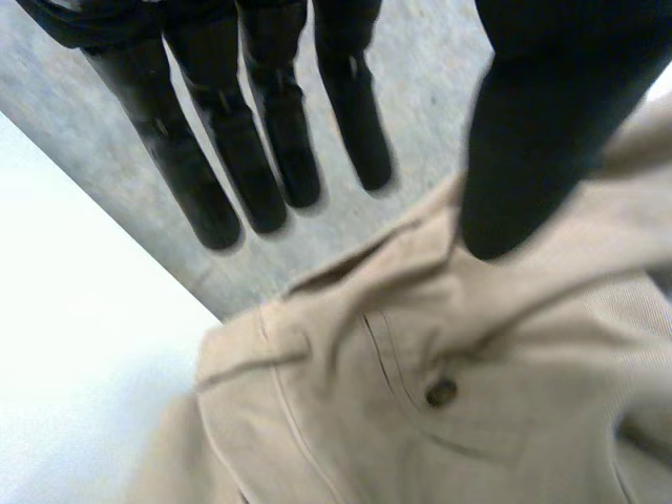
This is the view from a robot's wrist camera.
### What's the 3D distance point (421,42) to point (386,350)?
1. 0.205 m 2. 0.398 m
2

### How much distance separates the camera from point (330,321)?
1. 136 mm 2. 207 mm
2

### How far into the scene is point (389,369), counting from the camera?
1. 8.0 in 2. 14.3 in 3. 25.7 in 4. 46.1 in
1

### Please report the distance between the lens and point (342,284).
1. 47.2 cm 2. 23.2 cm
2

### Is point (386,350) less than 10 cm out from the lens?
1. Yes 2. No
2

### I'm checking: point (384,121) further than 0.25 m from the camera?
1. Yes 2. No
1

